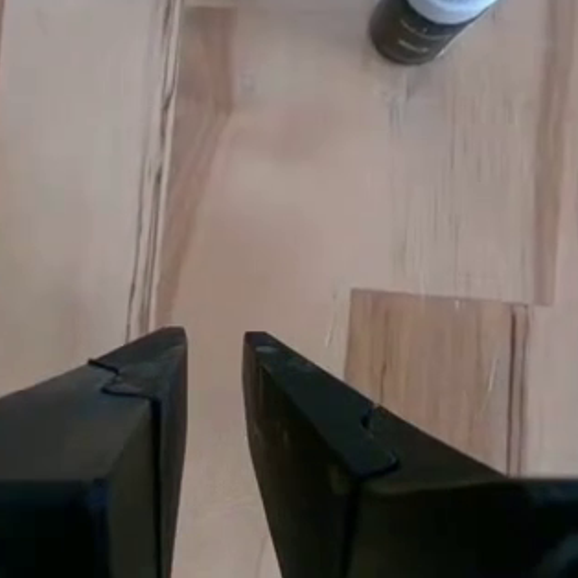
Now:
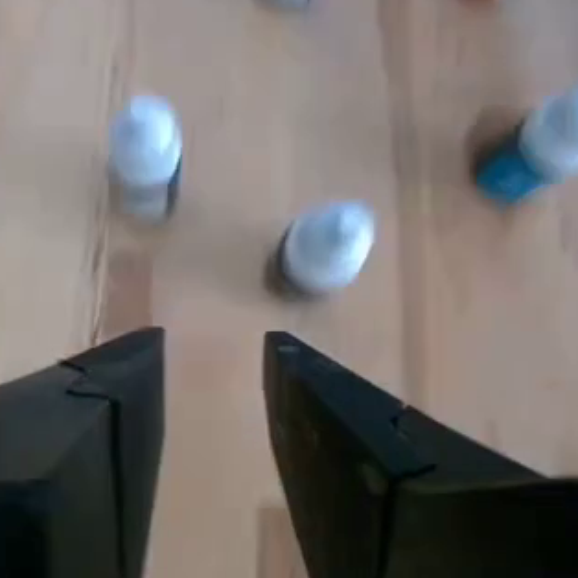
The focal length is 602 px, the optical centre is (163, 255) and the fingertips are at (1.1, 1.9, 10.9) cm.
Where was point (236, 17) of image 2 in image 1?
out of view
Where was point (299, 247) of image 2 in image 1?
out of view
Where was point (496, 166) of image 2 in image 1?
out of view
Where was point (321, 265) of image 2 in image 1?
out of view
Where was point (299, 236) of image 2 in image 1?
out of view
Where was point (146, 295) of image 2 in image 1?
[226, 56]
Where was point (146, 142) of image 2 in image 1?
out of view
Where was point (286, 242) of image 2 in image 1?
out of view
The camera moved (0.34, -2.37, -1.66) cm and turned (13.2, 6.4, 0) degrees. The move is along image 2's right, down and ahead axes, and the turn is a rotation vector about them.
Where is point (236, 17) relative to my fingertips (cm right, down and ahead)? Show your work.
In image 1: out of view, so can't triangulate
Depth ≈ 18.2 cm
Right of the camera = (x - centre x) · depth / focal length = (236 - 163) · 18.2 / 602 = 2.2 cm
Down from the camera = (y - centre y) · depth / focal length = (17 - 255) · 18.2 / 602 = -7.2 cm
Offset = (right, down, depth) - fingertips = (2.2, -7.2, 18.2) - (1.1, 1.9, 10.9) = (1.1, -9.1, 7.3) cm
Would closing now pinch that exact spot? no
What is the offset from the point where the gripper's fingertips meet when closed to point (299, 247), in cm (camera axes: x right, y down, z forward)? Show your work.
In image 1: out of view, so can't triangulate
Depth ≈ 13.2 cm
Right of the camera = (x - centre x) · depth / focal length = (299 - 163) · 13.2 / 602 = 3.0 cm
Down from the camera = (y - centre y) · depth / focal length = (247 - 255) · 13.2 / 602 = -0.2 cm
Offset = (right, down, depth) - fingertips = (3.0, -0.2, 13.2) - (1.1, 1.9, 10.9) = (1.9, -2.1, 2.3) cm
Would closing now pinch that exact spot? no
